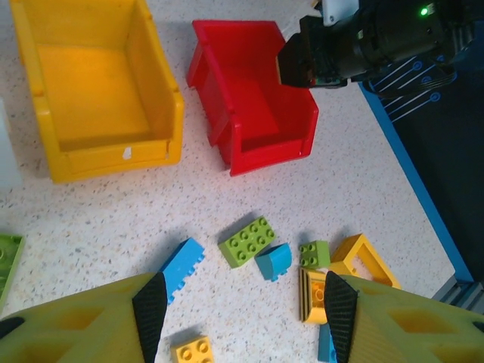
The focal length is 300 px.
Prompt: If the image is given a quarter turn counterclockwise, would the small blue plastic brick located at (187,255) end up above or below the blue lego located at (327,352)?
[A] below
[B] above
Response: A

Prompt: Seen from the camera, is the motion right or left when the hand shifts sideways from where the blue lego located at (327,352) is to where the small green brick located at (244,245) is?
[A] right
[B] left
Response: B

Prompt: Pushing a blind up over this picture from the bottom, which disappears first: the blue lego located at (327,352) or the small green brick located at (244,245)?
[A] the blue lego
[B] the small green brick
Response: A

